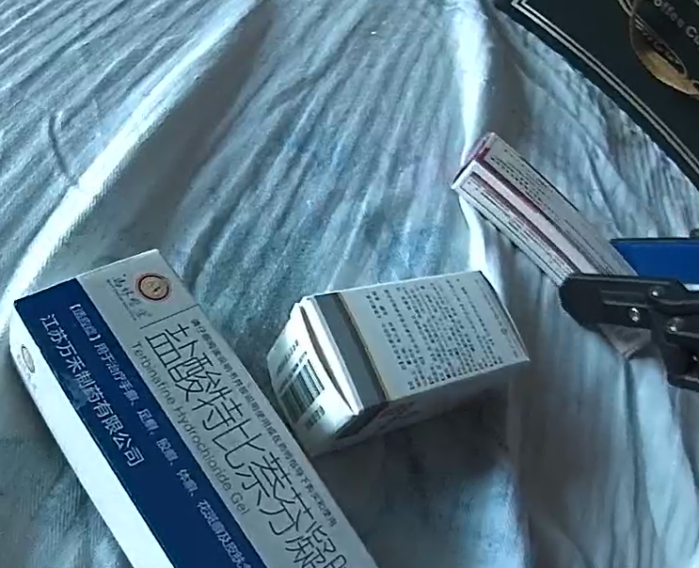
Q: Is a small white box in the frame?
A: yes
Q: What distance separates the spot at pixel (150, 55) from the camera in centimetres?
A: 20.5
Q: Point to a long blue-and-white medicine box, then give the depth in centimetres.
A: (205, 529), 9.7 cm
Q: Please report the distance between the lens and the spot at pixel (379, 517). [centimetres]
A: 13.6
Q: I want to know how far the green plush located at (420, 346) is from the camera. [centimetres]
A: not in view
